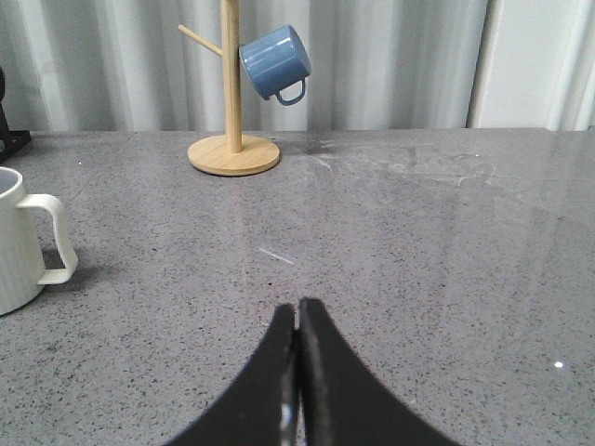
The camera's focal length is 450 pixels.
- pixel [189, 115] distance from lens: 0.755 metres
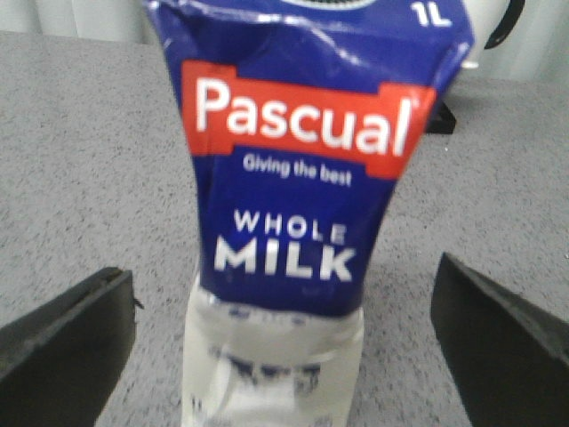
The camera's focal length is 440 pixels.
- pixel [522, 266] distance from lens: 0.316 metres
